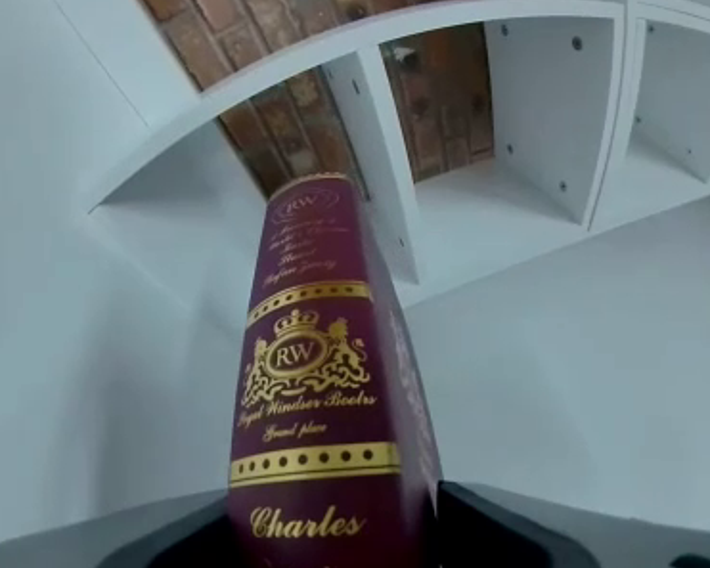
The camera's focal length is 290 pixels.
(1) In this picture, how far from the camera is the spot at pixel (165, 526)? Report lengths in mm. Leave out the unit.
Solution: 52
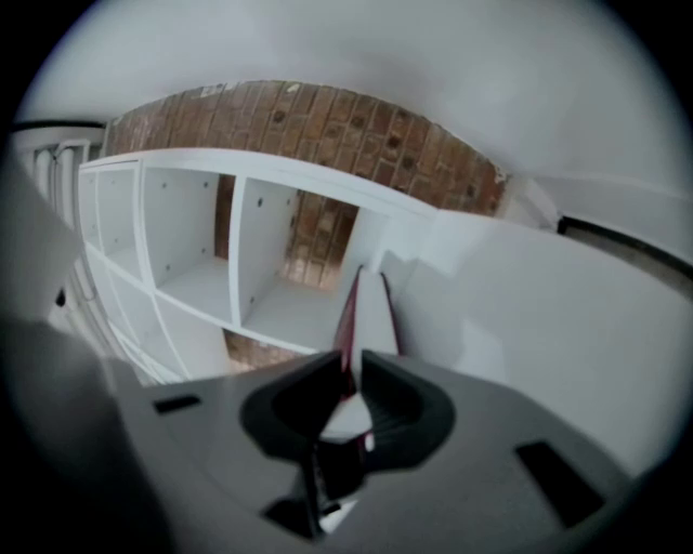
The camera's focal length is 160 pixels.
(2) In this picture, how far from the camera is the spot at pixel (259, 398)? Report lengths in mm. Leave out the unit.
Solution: 46
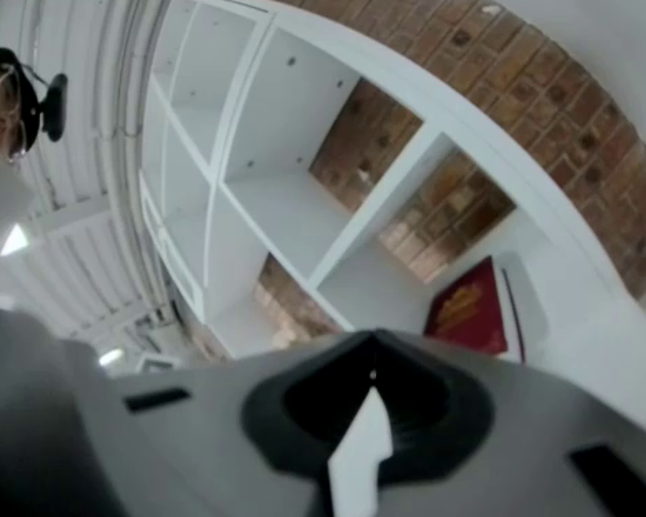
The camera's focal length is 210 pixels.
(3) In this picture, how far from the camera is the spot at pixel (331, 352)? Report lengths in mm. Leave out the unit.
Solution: 91
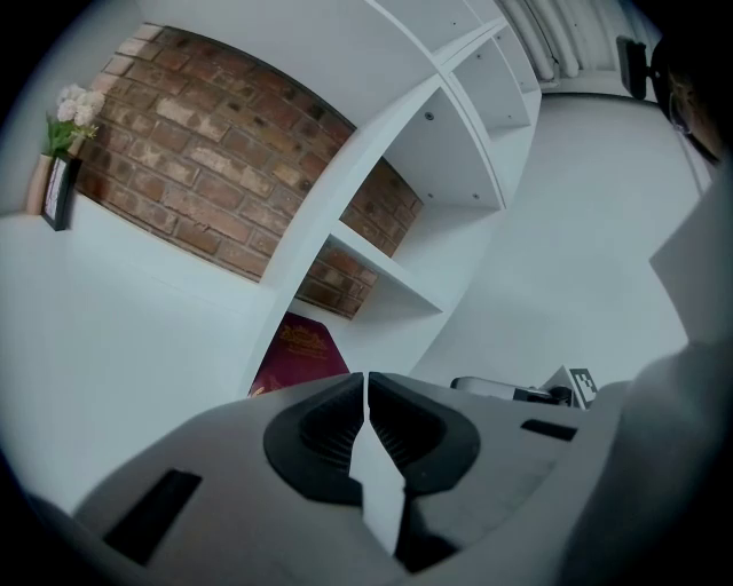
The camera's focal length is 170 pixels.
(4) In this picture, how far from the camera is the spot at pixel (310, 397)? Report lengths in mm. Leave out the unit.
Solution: 73
